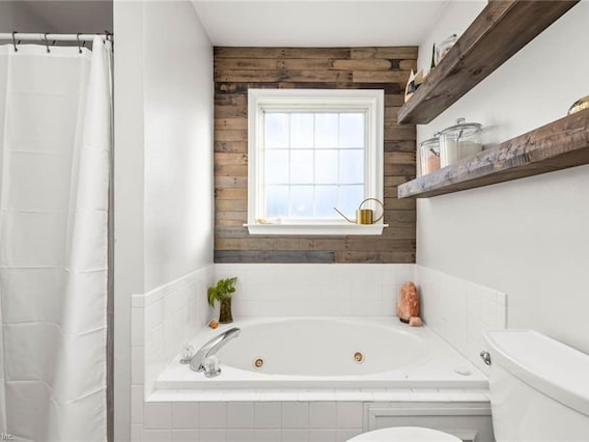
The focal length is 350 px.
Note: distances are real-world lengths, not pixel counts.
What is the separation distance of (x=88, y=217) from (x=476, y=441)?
5.69 ft

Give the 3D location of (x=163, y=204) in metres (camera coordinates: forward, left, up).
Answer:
(1.63, 0.60, 0.07)

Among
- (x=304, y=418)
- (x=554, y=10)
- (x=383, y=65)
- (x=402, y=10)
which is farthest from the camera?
(x=383, y=65)

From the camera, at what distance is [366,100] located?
246 centimetres

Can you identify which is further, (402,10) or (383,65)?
(383,65)

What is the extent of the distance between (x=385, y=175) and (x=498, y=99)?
1.09m

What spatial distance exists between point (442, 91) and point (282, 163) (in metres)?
1.27

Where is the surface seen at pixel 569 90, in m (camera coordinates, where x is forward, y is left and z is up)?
(1.00, -0.82, 0.39)

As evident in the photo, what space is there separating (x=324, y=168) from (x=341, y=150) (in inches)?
7.2

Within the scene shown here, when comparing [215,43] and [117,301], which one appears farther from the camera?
[215,43]

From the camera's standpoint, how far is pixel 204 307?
227 cm

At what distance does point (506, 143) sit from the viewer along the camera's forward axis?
100 centimetres

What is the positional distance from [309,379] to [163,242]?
88 cm

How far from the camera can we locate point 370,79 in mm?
2440

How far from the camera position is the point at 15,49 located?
4.68 ft

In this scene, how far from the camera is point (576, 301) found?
99 centimetres

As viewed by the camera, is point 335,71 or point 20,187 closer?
point 20,187

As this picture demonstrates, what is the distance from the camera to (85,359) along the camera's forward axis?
139 cm

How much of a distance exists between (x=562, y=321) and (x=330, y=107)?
195cm

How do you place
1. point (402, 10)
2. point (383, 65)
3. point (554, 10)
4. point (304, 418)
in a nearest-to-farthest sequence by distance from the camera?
point (554, 10)
point (304, 418)
point (402, 10)
point (383, 65)

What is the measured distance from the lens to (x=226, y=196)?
2497mm

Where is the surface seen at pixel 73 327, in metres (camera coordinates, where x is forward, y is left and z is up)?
(1.37, 0.84, -0.41)

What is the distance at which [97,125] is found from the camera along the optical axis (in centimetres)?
141
